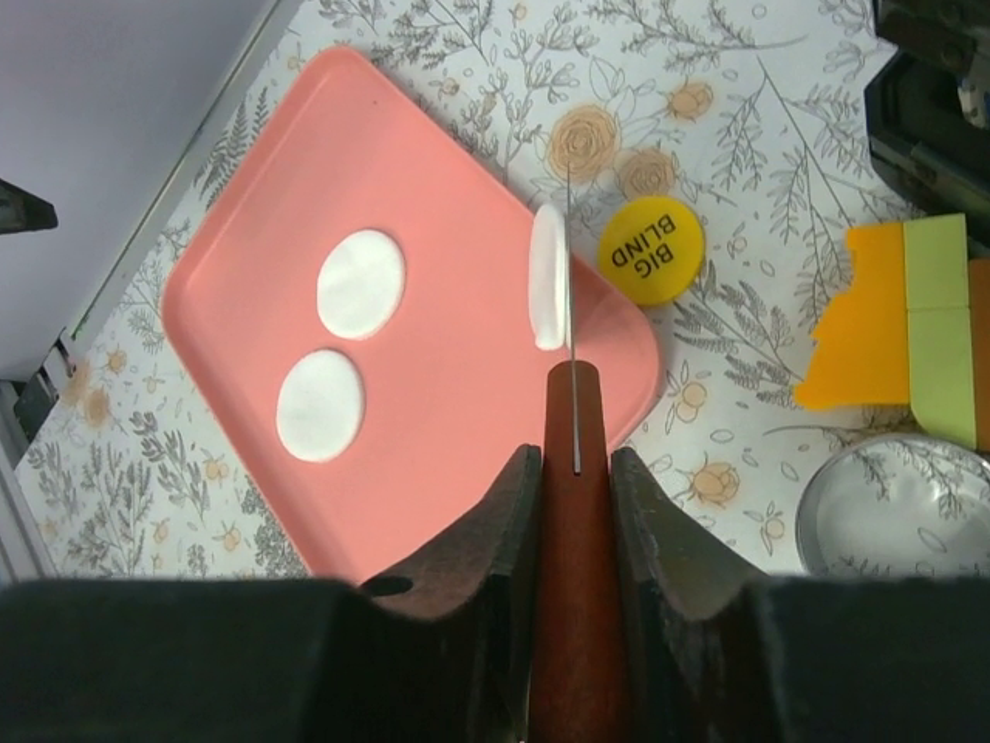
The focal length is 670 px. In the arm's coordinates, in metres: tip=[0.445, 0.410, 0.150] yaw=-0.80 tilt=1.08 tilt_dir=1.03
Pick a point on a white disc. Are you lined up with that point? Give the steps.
White disc: pixel (322, 395)
Spot straight below the gripper: (578, 461)
Gap right in the image ≈ -0.225 m
Gap up in the image ≈ 0.042 m
Image right, in the arm's axes = (cos(yaw), sin(yaw)) = (cos(-0.80), sin(-0.80)) = (0.697, -0.717)
Image up, in the arm's axes = (-sin(yaw), cos(yaw)) = (0.717, 0.697)
Move = gap right × image right + gap up × image up = -0.225 × (0.697, -0.717) + 0.042 × (0.717, 0.697) = (-0.127, 0.191) m
Goal = tip + move = (0.445, 0.410) + (-0.127, 0.191) = (0.318, 0.601) m
Distance to move = √((-0.127)² + 0.191²) = 0.229 m
Lined up (within 0.02 m)? 0.229 ≥ 0.02, so no
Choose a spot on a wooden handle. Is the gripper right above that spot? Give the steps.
Wooden handle: pixel (577, 666)
Spot straight below the gripper: (578, 461)
Gap right in the image ≈ 0.022 m
Gap up in the image ≈ -0.030 m
Image right, in the arm's axes = (cos(yaw), sin(yaw)) = (cos(-0.80), sin(-0.80)) = (0.697, -0.717)
Image up, in the arm's axes = (-sin(yaw), cos(yaw)) = (0.717, 0.697)
Move = gap right × image right + gap up × image up = 0.022 × (0.697, -0.717) + (-0.030) × (0.717, 0.697) = (-0.006, -0.037) m
Goal = tip + move = (0.445, 0.410) + (-0.006, -0.037) = (0.439, 0.373) m
Distance to move = √((-0.006)² + (-0.037)²) = 0.037 m
Lined up (within 0.02 m)? 0.037 ≥ 0.02, so no
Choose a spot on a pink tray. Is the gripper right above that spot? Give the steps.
Pink tray: pixel (355, 166)
Spot straight below the gripper: (578, 461)
Gap right in the image ≈ -0.211 m
Gap up in the image ≈ 0.176 m
Image right, in the arm's axes = (cos(yaw), sin(yaw)) = (cos(-0.80), sin(-0.80)) = (0.697, -0.717)
Image up, in the arm's axes = (-sin(yaw), cos(yaw)) = (0.717, 0.697)
Move = gap right × image right + gap up × image up = -0.211 × (0.697, -0.717) + 0.176 × (0.717, 0.697) = (-0.021, 0.274) m
Goal = tip + move = (0.445, 0.410) + (-0.021, 0.274) = (0.424, 0.684) m
Distance to move = √((-0.021)² + 0.274²) = 0.275 m
Lined up (within 0.02 m)? 0.275 ≥ 0.02, so no
